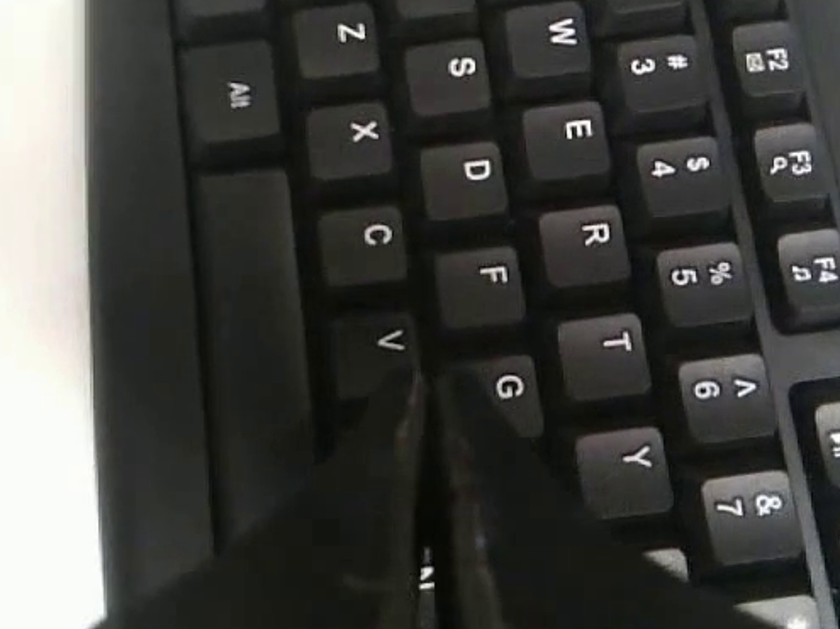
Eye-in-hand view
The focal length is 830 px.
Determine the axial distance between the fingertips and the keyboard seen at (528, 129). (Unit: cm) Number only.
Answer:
4.4
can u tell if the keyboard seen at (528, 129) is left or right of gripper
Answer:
right
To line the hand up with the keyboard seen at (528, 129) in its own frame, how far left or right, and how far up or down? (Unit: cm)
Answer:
right by 1.8; up by 4.1
